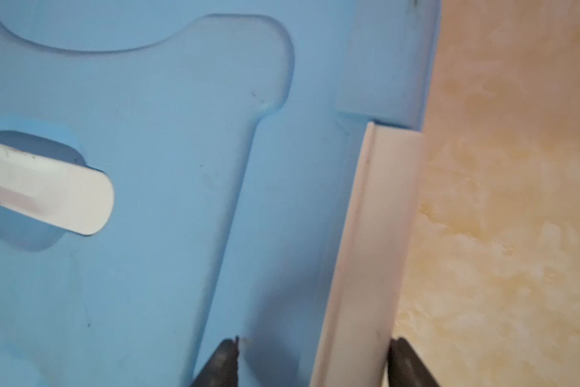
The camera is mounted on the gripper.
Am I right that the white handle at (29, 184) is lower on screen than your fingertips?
no
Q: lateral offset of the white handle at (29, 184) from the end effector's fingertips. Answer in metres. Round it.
left by 0.13 metres
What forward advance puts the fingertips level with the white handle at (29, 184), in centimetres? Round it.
approximately 7 centimetres
